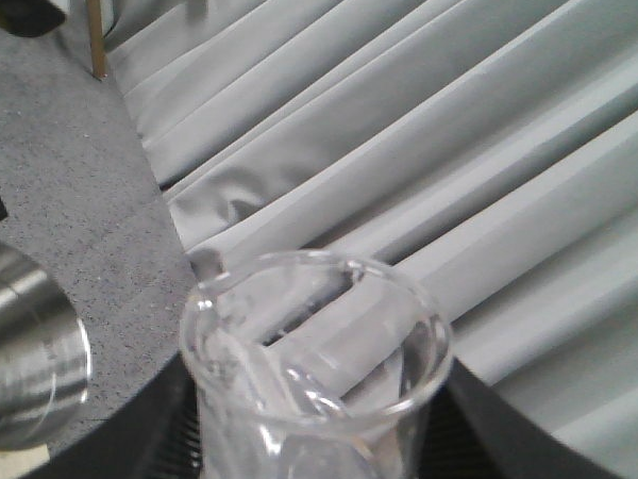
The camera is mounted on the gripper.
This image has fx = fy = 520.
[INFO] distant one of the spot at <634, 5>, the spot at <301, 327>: spot at <634, 5>
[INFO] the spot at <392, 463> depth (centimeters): 9.0
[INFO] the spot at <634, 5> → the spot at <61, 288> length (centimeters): 69.1
